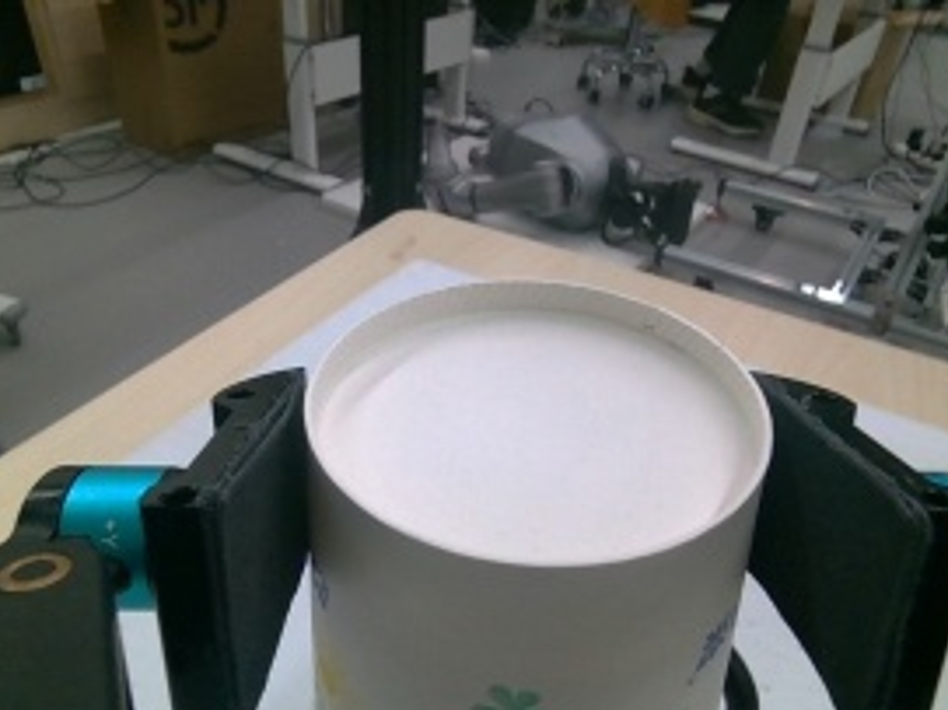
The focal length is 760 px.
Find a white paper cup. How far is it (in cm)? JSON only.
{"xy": [540, 424], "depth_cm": 9.5}
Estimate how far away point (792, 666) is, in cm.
29.7
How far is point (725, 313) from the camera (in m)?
0.538
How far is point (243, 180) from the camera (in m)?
2.217
